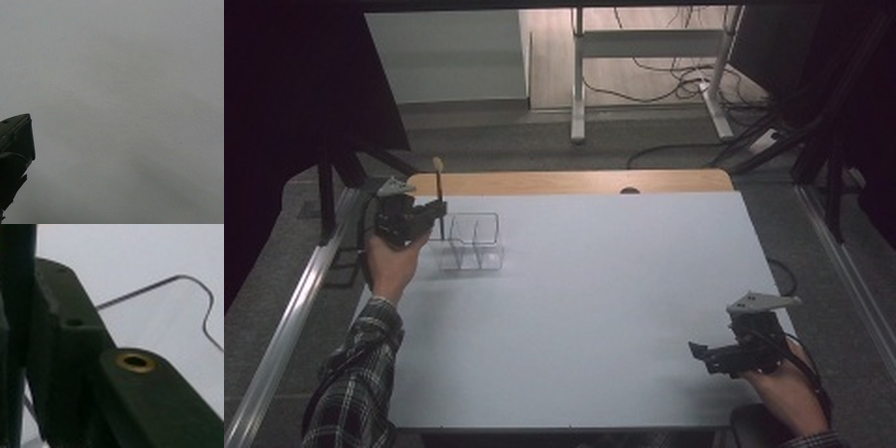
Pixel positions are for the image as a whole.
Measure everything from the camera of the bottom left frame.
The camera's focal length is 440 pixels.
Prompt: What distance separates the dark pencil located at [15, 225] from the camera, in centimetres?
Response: 9.9 cm

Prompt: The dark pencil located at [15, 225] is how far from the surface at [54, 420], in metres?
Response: 0.045 m

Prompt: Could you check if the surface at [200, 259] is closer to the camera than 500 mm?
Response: yes

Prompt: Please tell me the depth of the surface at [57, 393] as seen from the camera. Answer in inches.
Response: 3.6 in

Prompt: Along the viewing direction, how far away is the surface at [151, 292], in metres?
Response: 0.173 m

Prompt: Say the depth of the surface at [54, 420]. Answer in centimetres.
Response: 9.2 cm

